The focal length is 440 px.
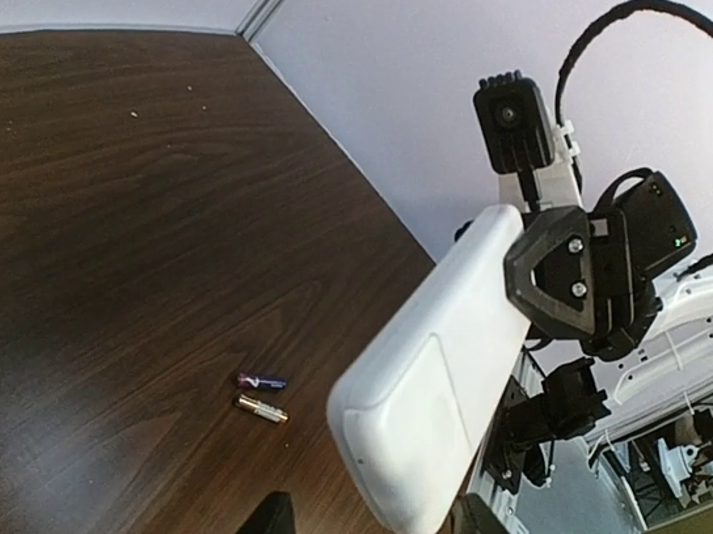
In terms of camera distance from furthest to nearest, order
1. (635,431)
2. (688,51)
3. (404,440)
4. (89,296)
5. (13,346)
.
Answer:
(635,431) > (688,51) > (89,296) > (13,346) > (404,440)

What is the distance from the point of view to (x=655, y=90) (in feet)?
1.654

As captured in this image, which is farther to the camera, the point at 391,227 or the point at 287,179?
the point at 391,227

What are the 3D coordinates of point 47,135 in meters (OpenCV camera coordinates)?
(-0.274, -0.119, 0.315)

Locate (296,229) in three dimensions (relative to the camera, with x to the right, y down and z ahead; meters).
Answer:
(-0.066, -0.042, 0.487)

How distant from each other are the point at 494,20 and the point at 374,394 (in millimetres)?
656

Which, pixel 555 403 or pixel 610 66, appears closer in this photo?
pixel 555 403

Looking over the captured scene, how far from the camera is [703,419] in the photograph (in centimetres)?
99.6

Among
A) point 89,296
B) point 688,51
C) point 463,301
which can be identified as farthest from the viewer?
point 688,51

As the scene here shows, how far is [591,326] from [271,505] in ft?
0.565

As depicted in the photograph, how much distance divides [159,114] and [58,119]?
121 millimetres

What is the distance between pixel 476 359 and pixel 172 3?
2.137 feet

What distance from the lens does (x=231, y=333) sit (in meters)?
0.350

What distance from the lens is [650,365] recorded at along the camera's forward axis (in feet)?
1.376

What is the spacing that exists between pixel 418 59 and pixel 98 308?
0.580 m

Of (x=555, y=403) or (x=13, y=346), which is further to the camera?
(x=555, y=403)

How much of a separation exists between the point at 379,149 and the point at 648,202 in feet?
1.706

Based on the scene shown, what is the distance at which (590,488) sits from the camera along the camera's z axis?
0.637 metres

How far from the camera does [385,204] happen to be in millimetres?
679

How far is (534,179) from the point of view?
0.226m

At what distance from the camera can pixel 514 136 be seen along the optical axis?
8.56 inches

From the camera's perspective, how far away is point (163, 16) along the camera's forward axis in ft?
1.753

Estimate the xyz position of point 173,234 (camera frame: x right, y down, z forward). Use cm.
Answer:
(-16.0, -2.9, 36.4)
